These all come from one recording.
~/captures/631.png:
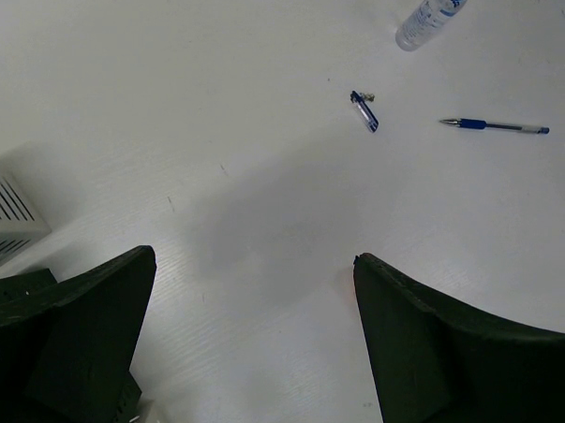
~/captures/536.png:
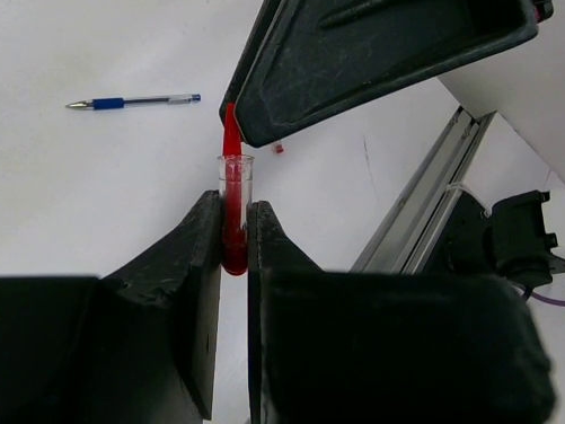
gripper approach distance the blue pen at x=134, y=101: 24.5 centimetres
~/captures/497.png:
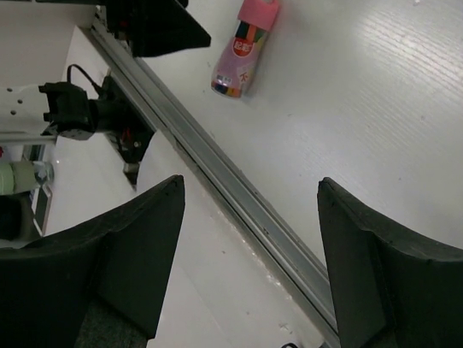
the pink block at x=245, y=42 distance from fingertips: 28.5 centimetres
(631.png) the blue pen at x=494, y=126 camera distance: 42.3 centimetres
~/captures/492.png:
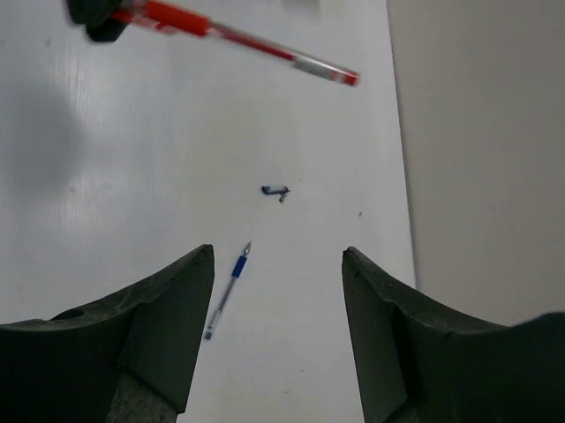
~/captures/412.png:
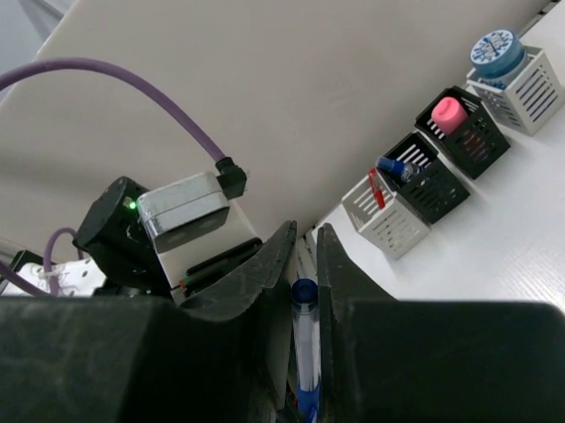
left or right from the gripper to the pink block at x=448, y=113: right
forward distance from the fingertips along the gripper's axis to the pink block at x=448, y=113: 33.9 centimetres
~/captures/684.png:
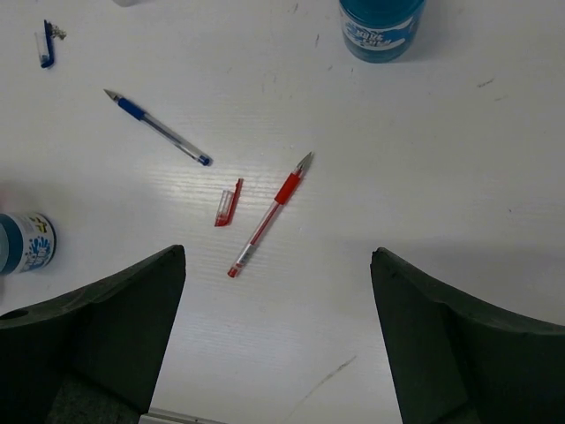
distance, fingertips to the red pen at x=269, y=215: 17.0 centimetres
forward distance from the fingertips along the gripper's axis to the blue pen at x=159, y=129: 19.7 centimetres
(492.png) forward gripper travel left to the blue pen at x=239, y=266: 15.8 centimetres
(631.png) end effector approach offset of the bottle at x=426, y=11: 30.2 centimetres
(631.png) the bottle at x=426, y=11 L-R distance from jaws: right 16.0 centimetres
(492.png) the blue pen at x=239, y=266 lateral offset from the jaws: left 6.3 centimetres
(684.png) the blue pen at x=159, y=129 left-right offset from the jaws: left 12.4 centimetres
